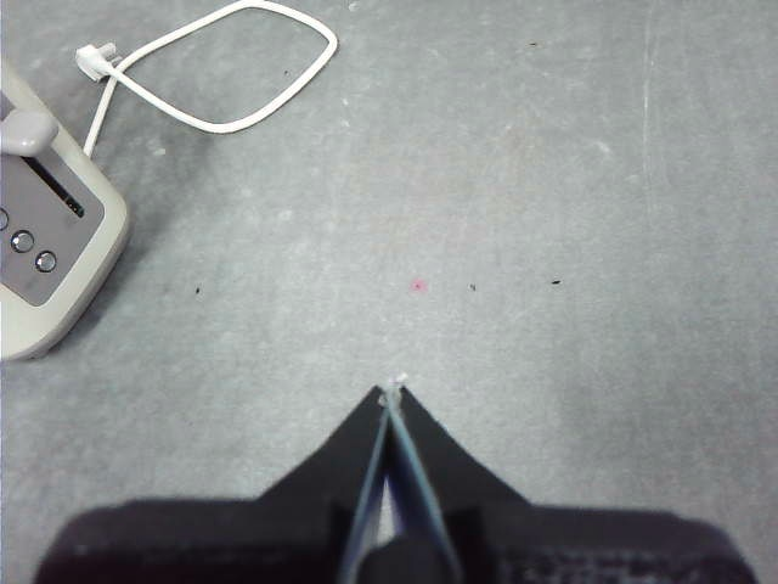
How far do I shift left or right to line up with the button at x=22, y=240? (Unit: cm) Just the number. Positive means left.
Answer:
22.0
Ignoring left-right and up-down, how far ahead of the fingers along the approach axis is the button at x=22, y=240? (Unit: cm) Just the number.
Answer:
19.7
